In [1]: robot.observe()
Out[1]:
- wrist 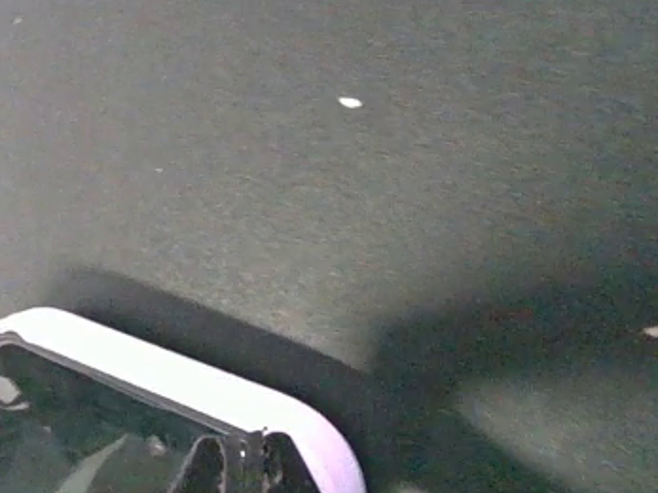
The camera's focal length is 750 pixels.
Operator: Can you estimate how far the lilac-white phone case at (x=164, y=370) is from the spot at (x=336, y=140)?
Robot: approximately 4.4 cm
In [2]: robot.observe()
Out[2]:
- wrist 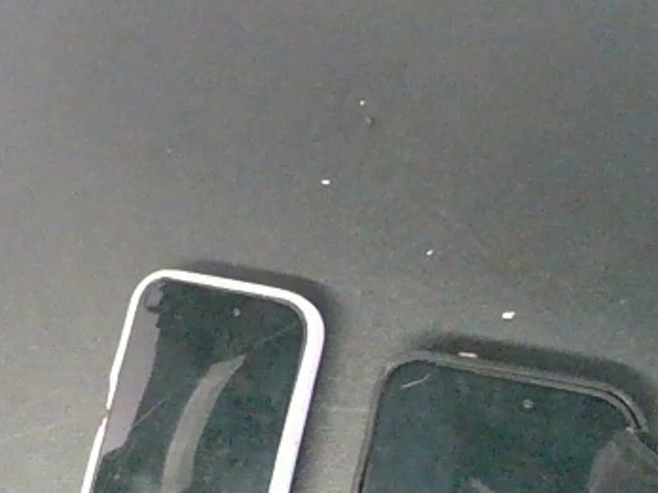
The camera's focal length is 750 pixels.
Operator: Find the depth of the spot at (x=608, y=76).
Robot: approximately 24.7 cm
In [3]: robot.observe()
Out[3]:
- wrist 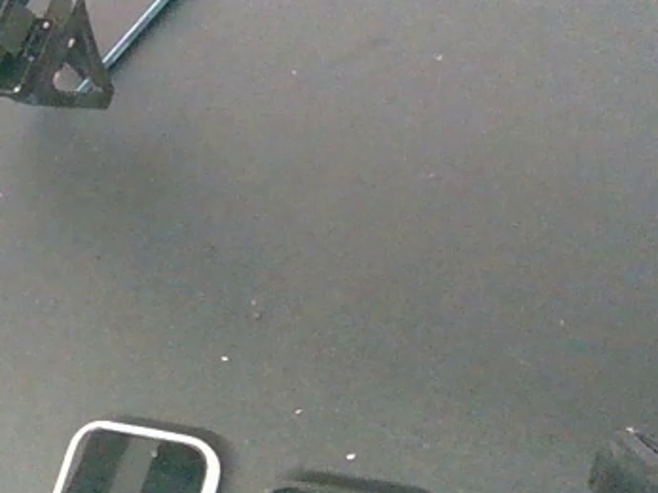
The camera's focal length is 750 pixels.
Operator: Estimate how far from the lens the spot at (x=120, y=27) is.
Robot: approximately 49.9 cm
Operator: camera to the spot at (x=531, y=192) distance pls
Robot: approximately 37.5 cm
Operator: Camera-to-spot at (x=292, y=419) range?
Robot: approximately 34.3 cm
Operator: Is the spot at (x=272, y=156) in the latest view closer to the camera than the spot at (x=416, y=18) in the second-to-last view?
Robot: no
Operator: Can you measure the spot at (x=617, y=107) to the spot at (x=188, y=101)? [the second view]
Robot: approximately 16.0 cm
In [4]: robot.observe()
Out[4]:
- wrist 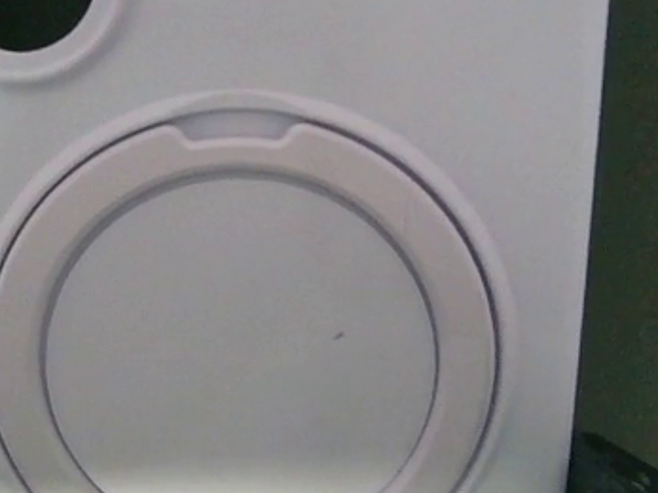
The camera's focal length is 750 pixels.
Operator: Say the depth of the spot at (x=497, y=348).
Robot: approximately 8.7 cm
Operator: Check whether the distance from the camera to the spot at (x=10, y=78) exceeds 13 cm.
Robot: no
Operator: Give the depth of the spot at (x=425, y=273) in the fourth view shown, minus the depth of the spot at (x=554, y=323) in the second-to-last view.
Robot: -25.8 cm
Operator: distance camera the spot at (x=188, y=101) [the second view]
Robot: approximately 30.4 cm
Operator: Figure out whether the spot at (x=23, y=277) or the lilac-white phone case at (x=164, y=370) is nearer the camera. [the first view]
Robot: the lilac-white phone case at (x=164, y=370)
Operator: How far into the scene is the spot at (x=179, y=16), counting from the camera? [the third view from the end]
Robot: approximately 31.8 cm
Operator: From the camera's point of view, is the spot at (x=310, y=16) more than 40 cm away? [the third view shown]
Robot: yes
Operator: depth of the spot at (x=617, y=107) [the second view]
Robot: approximately 24.4 cm
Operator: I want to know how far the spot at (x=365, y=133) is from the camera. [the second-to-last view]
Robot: approximately 41.6 cm
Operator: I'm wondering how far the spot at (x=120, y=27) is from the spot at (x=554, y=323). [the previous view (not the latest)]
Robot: approximately 34.4 cm
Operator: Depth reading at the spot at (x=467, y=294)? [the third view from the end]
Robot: approximately 24.6 cm
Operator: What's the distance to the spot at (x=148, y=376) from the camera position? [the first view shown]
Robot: approximately 11.2 cm
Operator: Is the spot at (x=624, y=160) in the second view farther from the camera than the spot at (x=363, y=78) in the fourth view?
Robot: yes
